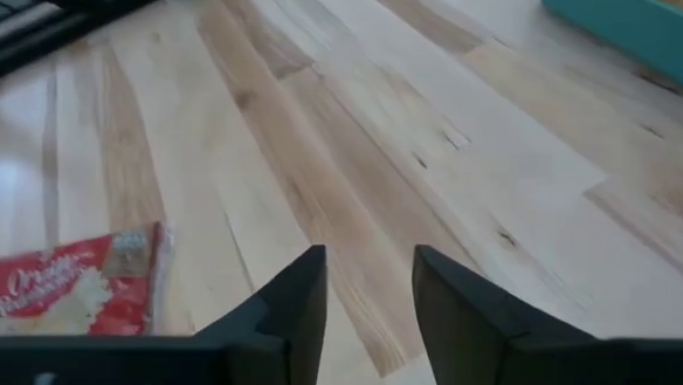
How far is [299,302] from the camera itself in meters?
0.071

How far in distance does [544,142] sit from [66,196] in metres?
0.386

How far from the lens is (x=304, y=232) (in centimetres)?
25.3

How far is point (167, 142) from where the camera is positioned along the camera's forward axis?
0.338 meters

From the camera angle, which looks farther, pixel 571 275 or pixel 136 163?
pixel 136 163

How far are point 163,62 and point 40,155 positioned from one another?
0.155 meters

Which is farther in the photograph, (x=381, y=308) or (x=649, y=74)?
(x=649, y=74)

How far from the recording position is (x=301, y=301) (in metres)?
0.071

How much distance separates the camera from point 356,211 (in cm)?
25.4

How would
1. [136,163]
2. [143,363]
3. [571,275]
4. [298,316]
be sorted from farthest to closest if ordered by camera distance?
1. [136,163]
2. [571,275]
3. [298,316]
4. [143,363]

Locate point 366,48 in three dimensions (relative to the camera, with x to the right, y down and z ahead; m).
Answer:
(0.023, -0.130, 0.346)

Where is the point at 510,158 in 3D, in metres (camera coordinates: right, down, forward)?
(0.110, -0.022, 0.250)

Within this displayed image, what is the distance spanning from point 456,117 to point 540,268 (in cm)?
12.2

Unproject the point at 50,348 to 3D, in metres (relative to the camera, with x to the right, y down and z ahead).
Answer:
(-0.026, 0.014, 0.034)

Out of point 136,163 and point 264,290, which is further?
point 136,163

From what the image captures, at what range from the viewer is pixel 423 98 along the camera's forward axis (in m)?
0.296

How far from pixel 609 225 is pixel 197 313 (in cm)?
24.9

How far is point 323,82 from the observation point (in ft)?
1.095

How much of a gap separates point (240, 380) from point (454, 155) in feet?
0.796

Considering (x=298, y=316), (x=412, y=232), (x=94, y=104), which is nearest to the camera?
(x=298, y=316)

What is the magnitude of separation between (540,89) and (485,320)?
0.260m

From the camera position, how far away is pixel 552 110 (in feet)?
0.864

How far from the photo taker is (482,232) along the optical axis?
226 mm
